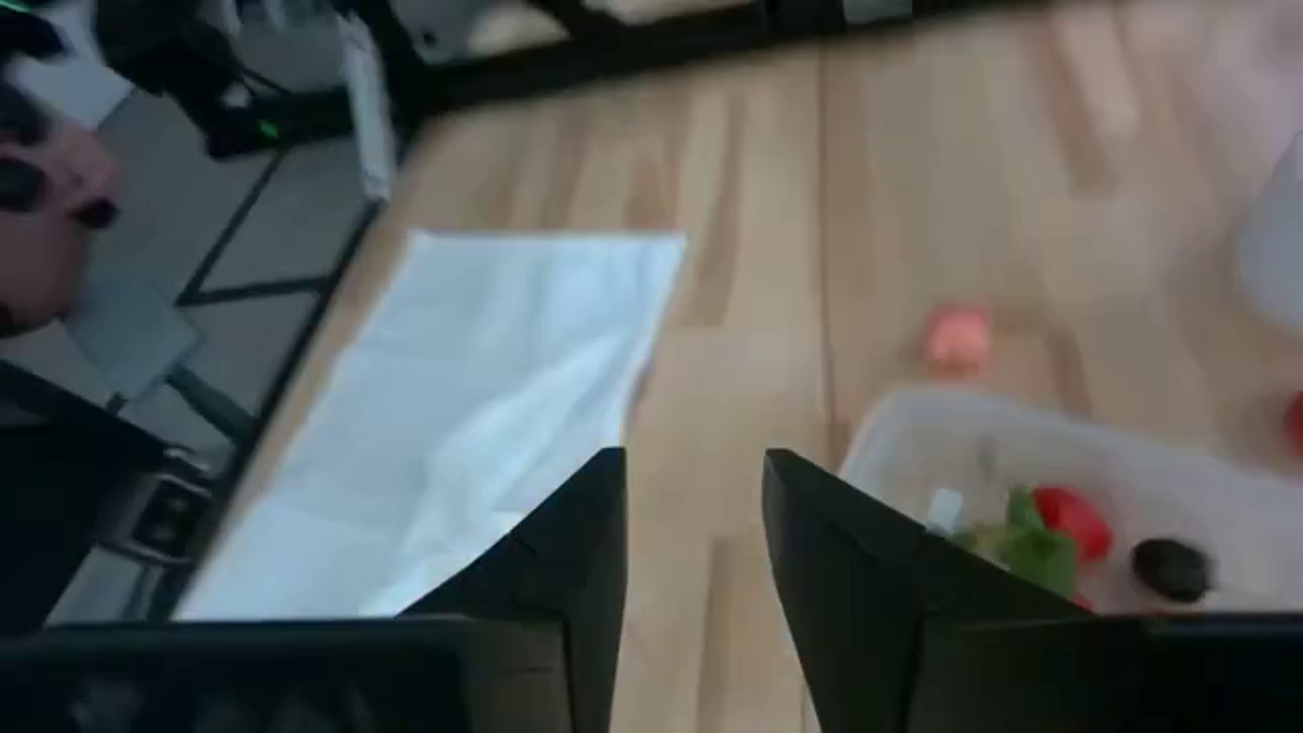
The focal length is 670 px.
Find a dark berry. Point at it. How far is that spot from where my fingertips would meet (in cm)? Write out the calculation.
Where the fingertips would meet: at (712, 478), depth ≈ 10.9 cm
Dark berry: at (1167, 567), depth ≈ 24.5 cm
Ahead = object depth - fingertip depth = 24.5 - 10.9 = 13.6 cm
Right of the fingertips ≈ 18.4 cm
Down from the fingertips ≈ 5.7 cm
Straight-line distance = √(ahead² + right² + down²) = √(13.6² + 18.4² + 5.7²) = 23.6 cm
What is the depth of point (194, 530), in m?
0.403
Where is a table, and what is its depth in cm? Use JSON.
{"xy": [693, 540], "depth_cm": 32.5}
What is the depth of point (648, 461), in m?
0.358
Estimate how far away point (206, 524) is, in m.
0.410
